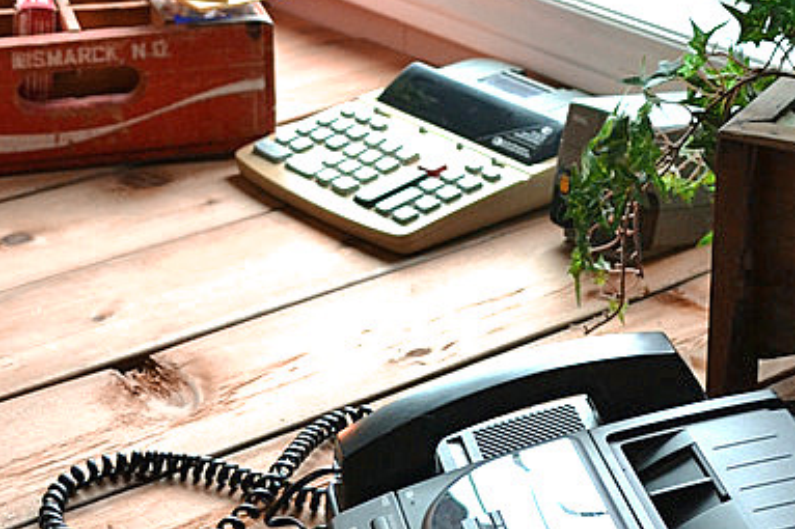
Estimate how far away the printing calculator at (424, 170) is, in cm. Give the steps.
Edges: (274, 199), (572, 93)
Actual size ≈ 25.3 cm
Apparent size = √((572 - 274)² + (199 - 93)²) = 316 px
Focal length ≈ 2170 px
Distance from the camera = focal length · actual size / apparent size = 2170 · 25.3 / 316 = 173.7 cm
